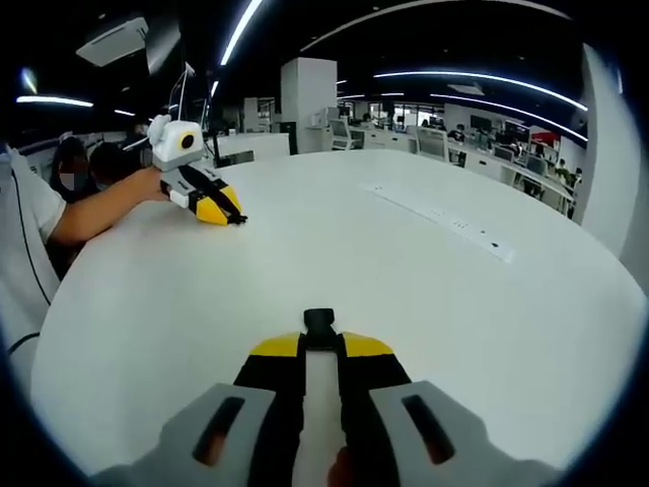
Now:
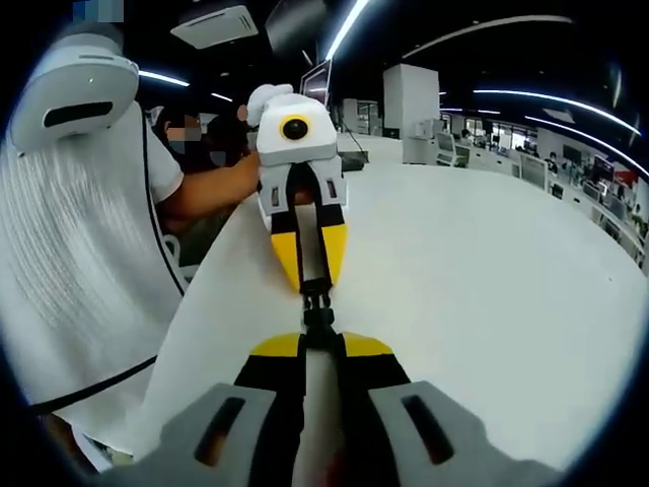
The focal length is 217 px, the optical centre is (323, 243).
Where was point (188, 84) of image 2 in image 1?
[92, 104]
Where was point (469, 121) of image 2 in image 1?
[372, 105]
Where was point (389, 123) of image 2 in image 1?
[286, 117]
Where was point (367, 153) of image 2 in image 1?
[252, 152]
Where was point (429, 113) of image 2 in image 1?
[326, 102]
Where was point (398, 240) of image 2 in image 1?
[151, 254]
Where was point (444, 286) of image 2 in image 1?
[151, 295]
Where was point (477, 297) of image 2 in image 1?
[170, 305]
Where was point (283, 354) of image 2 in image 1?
on the gripper
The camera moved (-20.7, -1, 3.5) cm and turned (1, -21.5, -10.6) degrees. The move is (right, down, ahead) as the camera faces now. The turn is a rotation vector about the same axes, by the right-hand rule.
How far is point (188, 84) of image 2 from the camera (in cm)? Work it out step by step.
In image 1: (92, 104)
Lens distortion: too large to triangulate
Depth by eye ~ 295.8 cm
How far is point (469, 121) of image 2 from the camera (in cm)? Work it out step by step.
In image 1: (372, 105)
Lens distortion: too large to triangulate
Depth by eye ~ 371.2 cm
